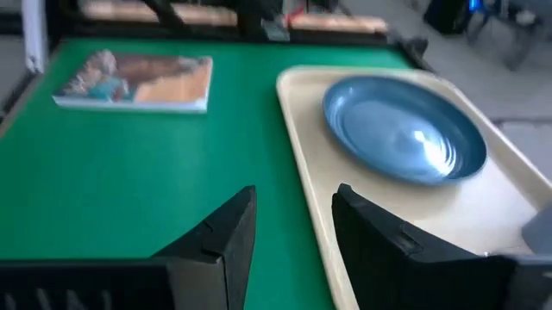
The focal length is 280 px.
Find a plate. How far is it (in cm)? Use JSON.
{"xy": [404, 129], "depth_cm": 45.7}
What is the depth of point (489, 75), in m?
2.489
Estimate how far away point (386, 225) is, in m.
0.072
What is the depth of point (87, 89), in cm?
43.7
